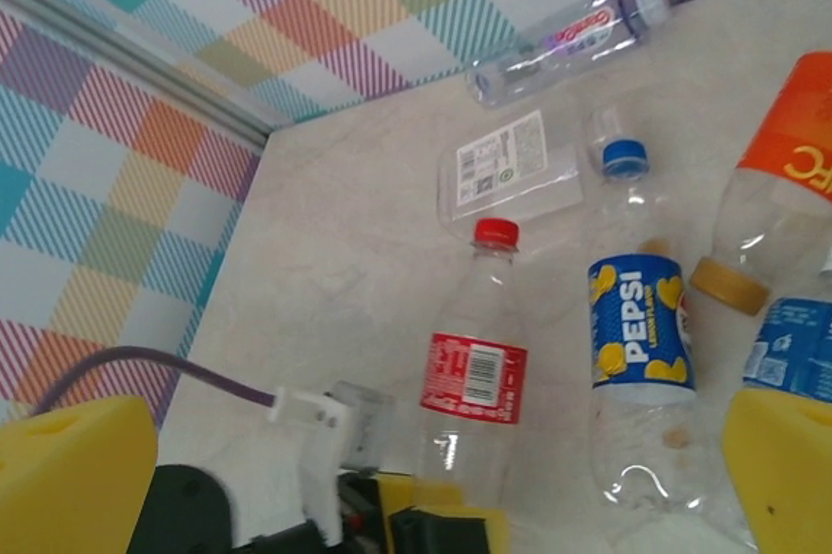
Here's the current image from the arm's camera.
So is the red-label bottle seen at (466, 382) left of the fingers, or right of them? Pretty sure it's right.
Left or right of the claw is the blue-label bottle seen at (638, 344)? Right, as far as I can tell.
How far to the left or right of where the gripper is pointing is the orange-label bottle seen at (815, 141)? Roughly is fine. Around 20 cm to the right.
what depth is the blue-label bottle seen at (638, 344) at
Roughly is fine. Depth: 32 cm.
